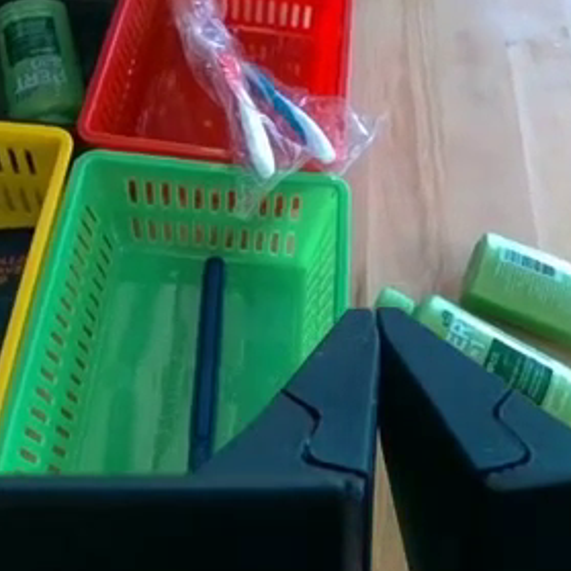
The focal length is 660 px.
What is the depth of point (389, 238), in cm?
33.9
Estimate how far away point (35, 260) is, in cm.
24.5
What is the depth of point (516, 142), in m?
0.384
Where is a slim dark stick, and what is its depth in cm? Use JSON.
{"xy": [205, 359], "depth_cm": 28.3}
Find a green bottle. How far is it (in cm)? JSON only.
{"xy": [31, 44], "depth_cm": 33.8}
